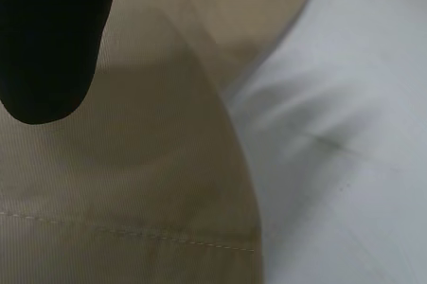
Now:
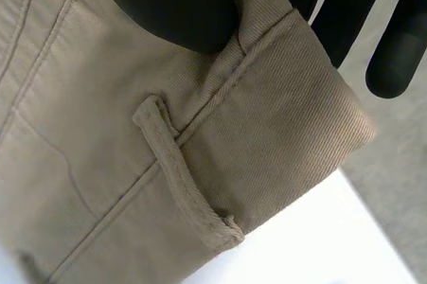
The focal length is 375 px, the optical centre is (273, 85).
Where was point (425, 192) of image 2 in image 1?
out of view
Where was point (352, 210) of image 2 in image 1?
out of view
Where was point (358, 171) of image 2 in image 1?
out of view
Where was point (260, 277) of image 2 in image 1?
out of view
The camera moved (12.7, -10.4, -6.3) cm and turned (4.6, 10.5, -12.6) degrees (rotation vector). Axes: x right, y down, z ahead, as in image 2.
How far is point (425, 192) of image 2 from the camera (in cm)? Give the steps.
Same point in image 1: out of view, so can't triangulate
Depth by eye ≈ 65.2 cm
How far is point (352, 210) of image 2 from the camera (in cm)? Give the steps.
Same point in image 1: out of view, so can't triangulate
Depth by eye ≈ 66.5 cm
